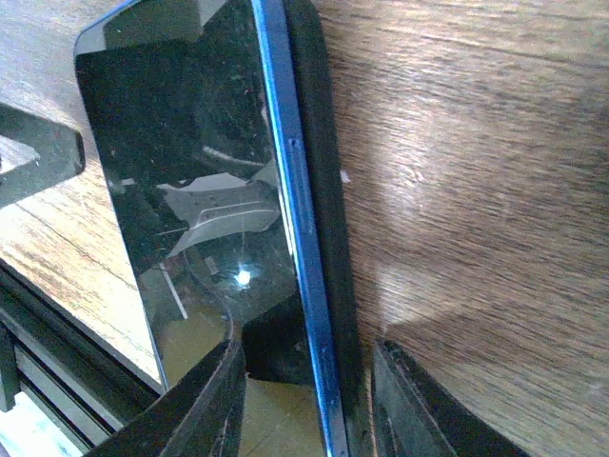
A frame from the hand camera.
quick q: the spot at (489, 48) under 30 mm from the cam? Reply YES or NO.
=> NO
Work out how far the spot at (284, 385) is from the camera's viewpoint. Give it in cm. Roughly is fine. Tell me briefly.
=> The distance from the camera to the spot at (284, 385) is 9 cm.
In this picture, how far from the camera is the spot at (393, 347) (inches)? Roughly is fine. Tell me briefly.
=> Looking through the camera, the spot at (393, 347) is about 3 in away.
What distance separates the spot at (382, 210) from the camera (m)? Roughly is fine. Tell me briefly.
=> In this image, the depth of the spot at (382, 210) is roughly 0.09 m.
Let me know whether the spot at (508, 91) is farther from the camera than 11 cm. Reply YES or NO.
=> NO
